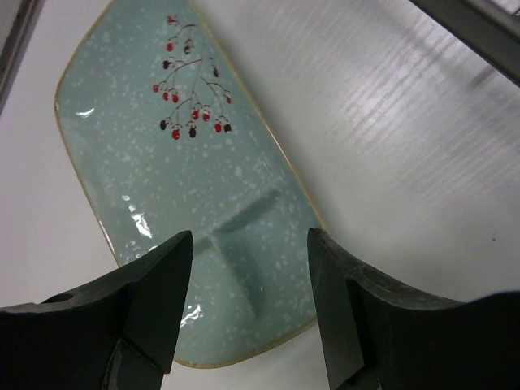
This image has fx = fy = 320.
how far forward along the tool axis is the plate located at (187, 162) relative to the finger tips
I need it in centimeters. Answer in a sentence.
To be level with the plate located at (187, 162), the gripper must still advance 5.4 centimeters.
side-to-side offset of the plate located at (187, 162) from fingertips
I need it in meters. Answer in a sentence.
The left/right displacement of the plate located at (187, 162) relative to the tool tip is 0.038 meters to the left.
